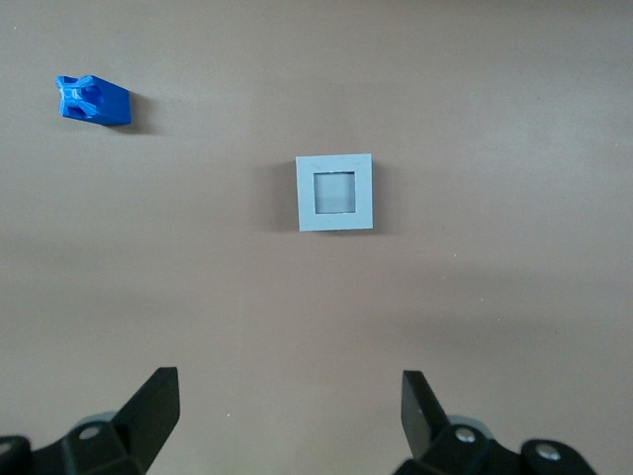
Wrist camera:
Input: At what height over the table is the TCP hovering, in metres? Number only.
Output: 0.396
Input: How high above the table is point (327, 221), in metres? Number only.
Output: 0.078
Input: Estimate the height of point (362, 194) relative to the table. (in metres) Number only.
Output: 0.076
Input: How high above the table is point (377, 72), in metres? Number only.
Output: 0.000
